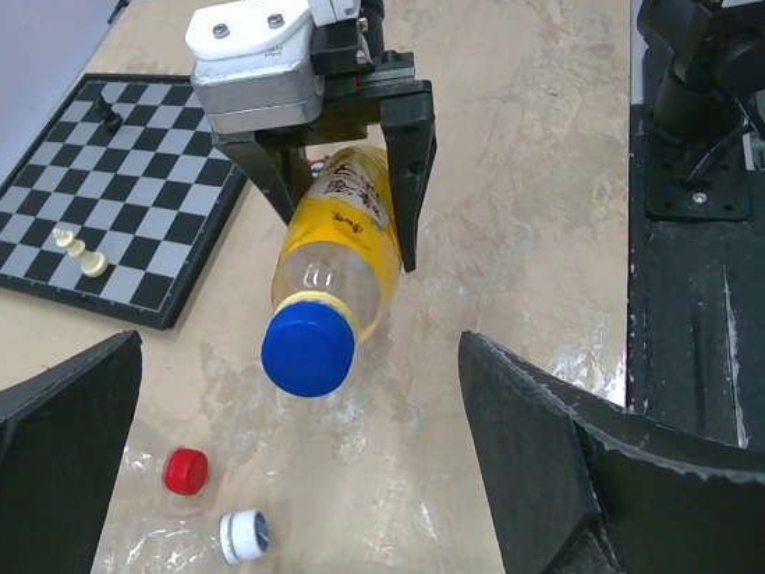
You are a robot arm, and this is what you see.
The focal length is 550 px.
Tapping the blue cap at (311, 340) on its right side as the camera sees it: will that move the blue cap at (311, 340) away from the red cap at (187, 468)?
No.
If the arm on the image's right takes whichever of the two is further right, which does it take, the blue cap at (311, 340) or the red cap at (187, 468)?
The blue cap.
Scanning upward from the bottom edge of the image, which of the red cap at (187, 468) or the orange-yellow bottle at (339, 266) do you hit last?
The orange-yellow bottle.
If this photo were flipped top to bottom, which half would the chessboard at (147, 191) appear in, right or left?
Left.
Which of the red cap at (187, 468) or the orange-yellow bottle at (339, 266) would a ball rolled straight from the camera at constant speed take longer to hit, if aimed at each in turn?
The red cap.
If the chessboard at (147, 191) were dragged vertically to the bottom of the photo, would the bottom-left quarter contain it?
Yes.
